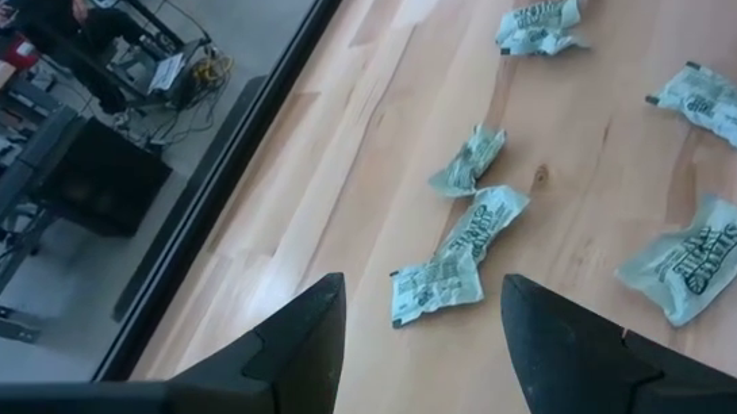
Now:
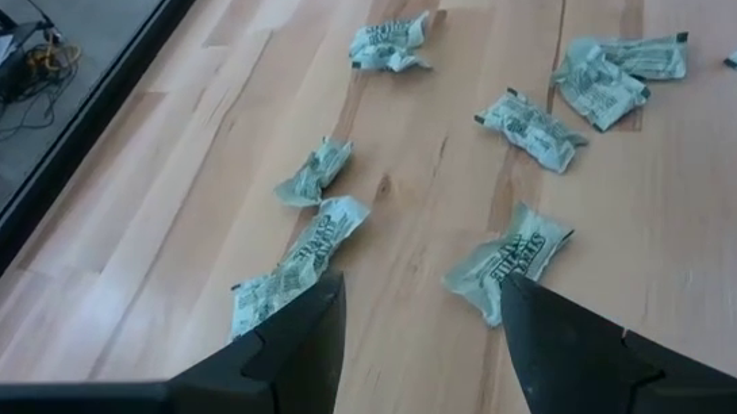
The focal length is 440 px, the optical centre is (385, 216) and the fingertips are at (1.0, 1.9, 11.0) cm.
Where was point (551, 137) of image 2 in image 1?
out of view
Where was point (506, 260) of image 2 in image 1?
[692, 254]
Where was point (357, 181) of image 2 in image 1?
[512, 171]
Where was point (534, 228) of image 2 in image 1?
[728, 219]
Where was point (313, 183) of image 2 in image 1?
[466, 173]
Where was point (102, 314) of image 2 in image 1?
[275, 293]
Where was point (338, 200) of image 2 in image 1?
[494, 190]
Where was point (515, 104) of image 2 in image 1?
[699, 80]
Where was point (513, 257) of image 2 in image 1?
[701, 251]
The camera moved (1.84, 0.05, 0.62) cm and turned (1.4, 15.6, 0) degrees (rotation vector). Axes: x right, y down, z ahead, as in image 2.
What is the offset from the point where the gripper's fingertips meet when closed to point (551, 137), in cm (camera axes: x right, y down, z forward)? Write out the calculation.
Same point in image 1: out of view, so can't triangulate
Depth by eye ≈ 21.9 cm
Right of the camera = (x - centre x) × depth / focal length = (551 - 385) × 21.9 / 440 = 8.3 cm
Down from the camera = (y - centre y) × depth / focal length = (137 - 216) × 21.9 / 440 = -3.9 cm
Offset = (right, down, depth) - fingertips = (8.3, -3.9, 21.9) - (1.0, 1.9, 11.0) = (7.3, -5.8, 10.9) cm
Is that point where the fingertips would close? no
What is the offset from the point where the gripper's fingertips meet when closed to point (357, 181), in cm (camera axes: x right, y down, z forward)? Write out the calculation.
Same point in image 1: (512, 171)
Lens distortion: small
Without the rotation = (512, 171) rotated by (-1.4, -15.6, 0) degrees = (389, 183)
Shift in x = 389 - 357 = 32 px
Pixels from centre = 389 - 385 = 4 px
Depth = (focal length × move right - pixels from centre × move ahead) / shift = (440 × 1.84 - 4 × 0.62) / 32 = (809.6 - 2.48) / 32 = 807.12 / 32 = 25.2 cm
Right of the camera = (x - centre x) × depth / focal length = (357 - 385) × 25.2 / 440 = -1.6 cm
Down from the camera = (y - centre y) × depth / focal length = (181 - 216) × 25.2 / 440 = -2.0 cm
Offset = (right, down, depth) - fingertips = (-1.6, -2.0, 25.2) - (1.0, 1.9, 11.0) = (-2.6, -3.9, 14.2) cm
Is that point where the fingertips would close? no
